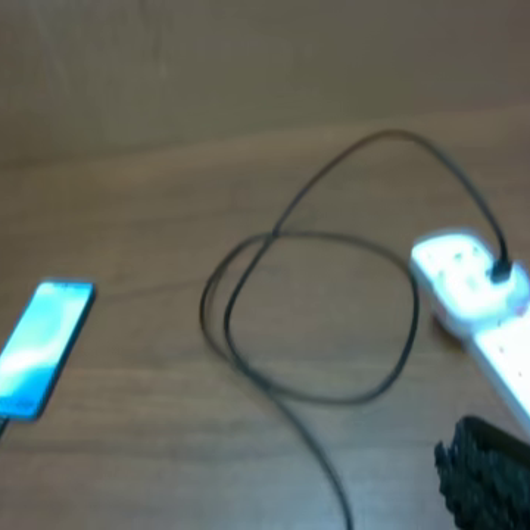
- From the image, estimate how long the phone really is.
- 159 mm
